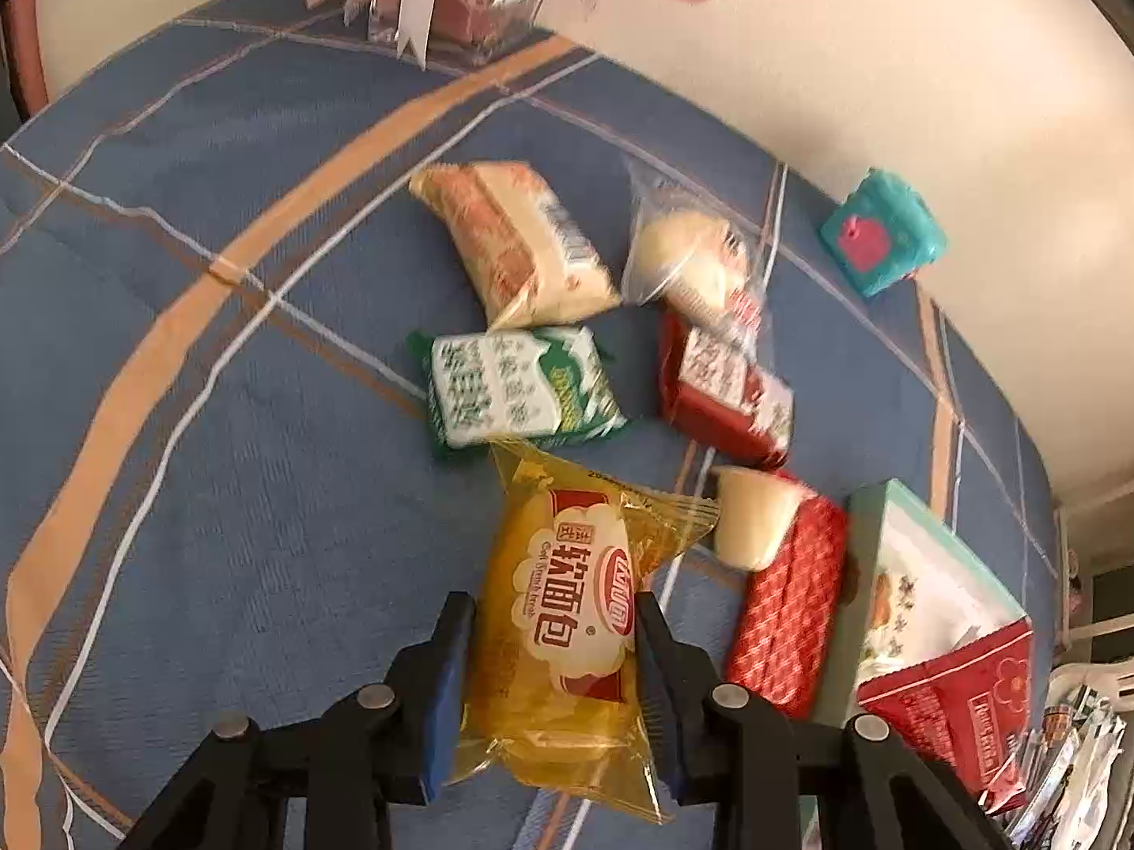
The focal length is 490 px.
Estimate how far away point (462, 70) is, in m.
0.25
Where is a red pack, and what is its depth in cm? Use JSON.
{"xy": [723, 390], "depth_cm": 19.5}
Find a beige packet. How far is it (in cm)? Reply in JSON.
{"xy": [516, 243], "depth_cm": 16.8}
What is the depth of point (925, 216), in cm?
24.6
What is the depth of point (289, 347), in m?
0.17
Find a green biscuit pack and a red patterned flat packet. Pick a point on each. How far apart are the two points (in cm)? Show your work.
Green biscuit pack: at (516, 390), depth ≈ 16.4 cm
Red patterned flat packet: at (787, 617), depth ≈ 19.0 cm
Difference across the image ≈ 14.7 cm
Depth difference = 19.0 − 16.4 = 2.6 cm
Total distance = √(difference across the image² + depth difference²) = √(14.7² + 2.6²) = 14.9 cm
